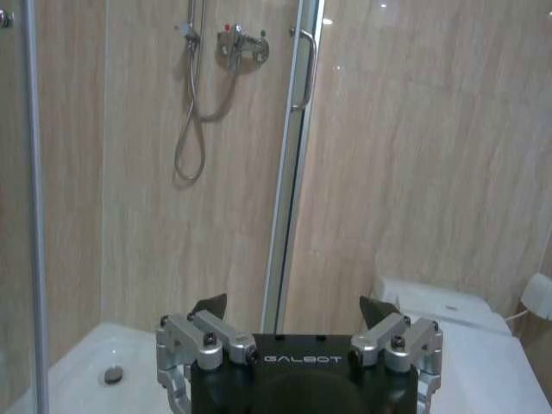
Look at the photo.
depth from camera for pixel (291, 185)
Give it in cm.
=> 84.5 cm
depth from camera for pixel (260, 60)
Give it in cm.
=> 115.9 cm
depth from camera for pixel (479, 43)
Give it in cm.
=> 111.9 cm
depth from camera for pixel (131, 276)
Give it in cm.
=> 130.9 cm
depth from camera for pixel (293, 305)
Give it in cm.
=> 129.2 cm
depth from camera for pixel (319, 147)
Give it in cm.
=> 120.2 cm
